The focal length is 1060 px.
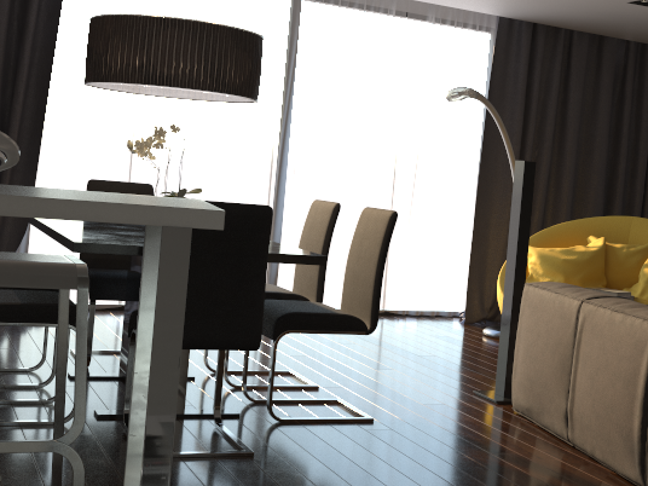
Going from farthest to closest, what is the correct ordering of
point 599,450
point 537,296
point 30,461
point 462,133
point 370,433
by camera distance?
point 462,133, point 537,296, point 370,433, point 599,450, point 30,461

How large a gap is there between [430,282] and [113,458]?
17.3 feet

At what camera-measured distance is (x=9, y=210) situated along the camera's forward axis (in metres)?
2.08

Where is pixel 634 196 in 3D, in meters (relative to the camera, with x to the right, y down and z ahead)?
(2.77, -0.41, 9.36)

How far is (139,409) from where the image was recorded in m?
2.83

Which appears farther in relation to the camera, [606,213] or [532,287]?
[606,213]

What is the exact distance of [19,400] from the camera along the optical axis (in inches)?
184

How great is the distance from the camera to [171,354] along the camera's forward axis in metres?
2.22

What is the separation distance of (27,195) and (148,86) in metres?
2.51

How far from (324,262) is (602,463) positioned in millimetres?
1418

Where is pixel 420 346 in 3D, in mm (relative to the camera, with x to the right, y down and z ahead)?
(657, 702, 7269)

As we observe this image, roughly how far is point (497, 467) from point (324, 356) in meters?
2.41

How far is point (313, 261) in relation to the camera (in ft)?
14.6

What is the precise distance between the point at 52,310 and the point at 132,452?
161 cm

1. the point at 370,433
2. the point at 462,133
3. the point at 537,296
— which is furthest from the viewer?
the point at 462,133

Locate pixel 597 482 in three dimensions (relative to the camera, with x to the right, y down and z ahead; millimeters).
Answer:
(1064, 931, 4136)

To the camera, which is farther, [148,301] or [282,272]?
[282,272]

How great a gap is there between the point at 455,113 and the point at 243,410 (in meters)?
4.60

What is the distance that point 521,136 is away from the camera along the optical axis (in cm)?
869

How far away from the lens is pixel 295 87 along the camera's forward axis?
8.20 meters

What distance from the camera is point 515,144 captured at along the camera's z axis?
8672 mm

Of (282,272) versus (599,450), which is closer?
(599,450)

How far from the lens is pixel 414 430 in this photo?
4766 millimetres
